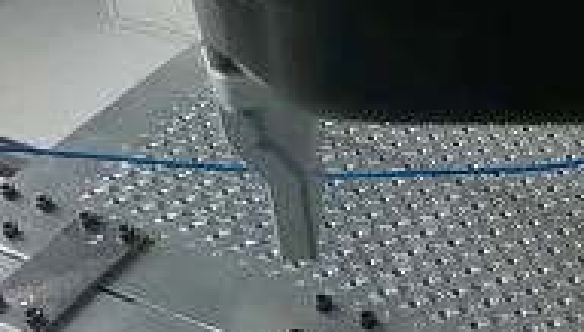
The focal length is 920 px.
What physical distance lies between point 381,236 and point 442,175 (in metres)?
0.075

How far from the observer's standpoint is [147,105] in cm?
73.3

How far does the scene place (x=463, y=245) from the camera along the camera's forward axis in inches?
22.82

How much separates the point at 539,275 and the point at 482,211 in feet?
0.223

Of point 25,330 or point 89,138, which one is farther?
point 89,138

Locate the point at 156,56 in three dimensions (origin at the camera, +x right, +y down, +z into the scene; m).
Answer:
(-0.303, -0.248, 2.159)

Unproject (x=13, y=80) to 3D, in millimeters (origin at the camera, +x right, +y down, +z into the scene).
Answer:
(-598, -184, 2112)

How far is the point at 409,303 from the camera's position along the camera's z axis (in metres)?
0.543

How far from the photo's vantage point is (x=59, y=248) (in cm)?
60.2

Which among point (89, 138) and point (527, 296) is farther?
point (89, 138)

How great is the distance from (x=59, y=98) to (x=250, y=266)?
1.551 m

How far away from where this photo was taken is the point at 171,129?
706mm

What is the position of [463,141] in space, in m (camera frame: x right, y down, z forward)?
(0.125, -0.018, 0.665)

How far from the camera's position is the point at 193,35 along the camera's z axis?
2.155 meters

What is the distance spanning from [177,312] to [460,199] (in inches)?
7.86

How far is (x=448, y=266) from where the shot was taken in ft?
1.856

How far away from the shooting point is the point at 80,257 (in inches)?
23.37

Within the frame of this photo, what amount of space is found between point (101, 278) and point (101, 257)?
19 millimetres

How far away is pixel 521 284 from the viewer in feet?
1.795

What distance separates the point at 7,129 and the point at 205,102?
52.80 inches
